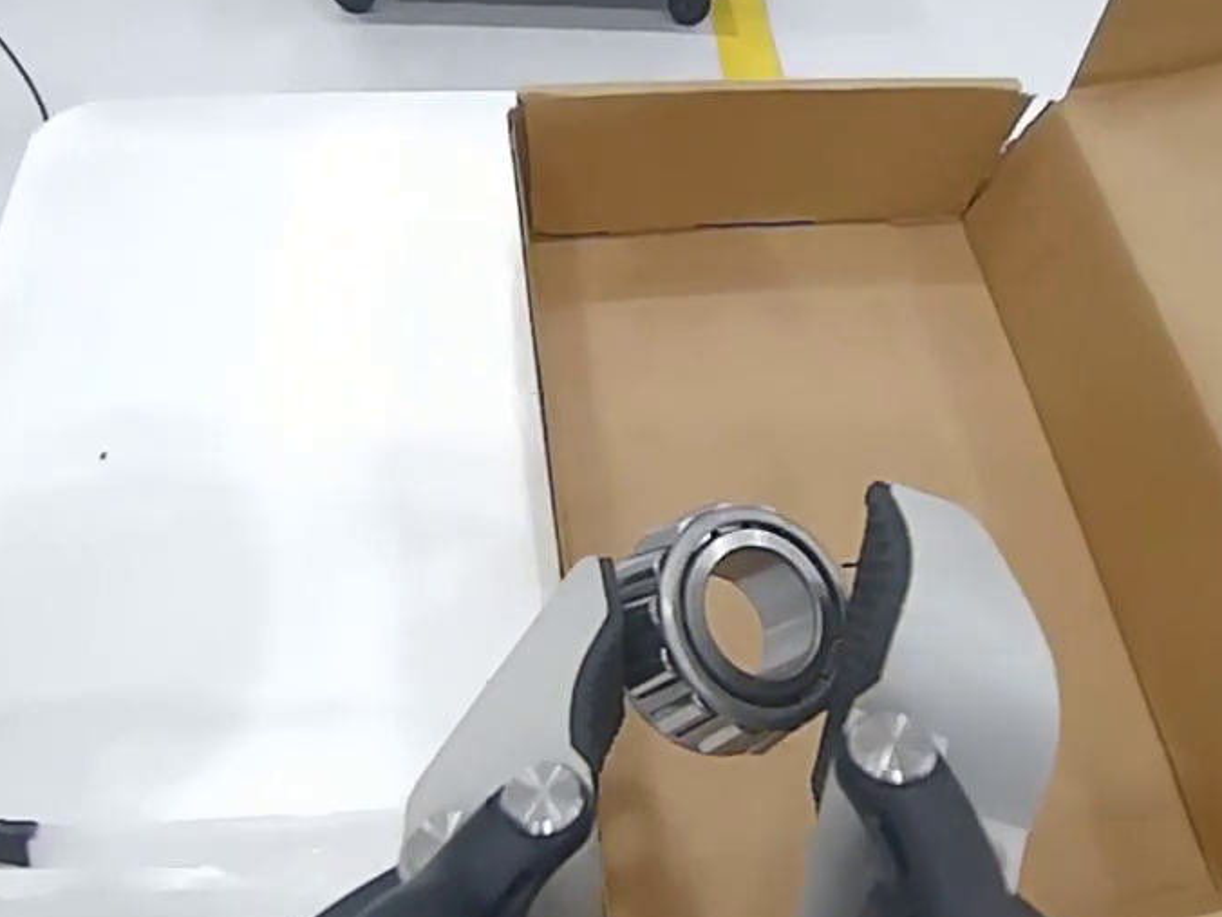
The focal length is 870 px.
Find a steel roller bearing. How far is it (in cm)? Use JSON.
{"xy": [713, 706], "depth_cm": 11.8}
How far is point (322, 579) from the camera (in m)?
0.301
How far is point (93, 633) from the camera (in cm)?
28.6
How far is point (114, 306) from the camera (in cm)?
34.2
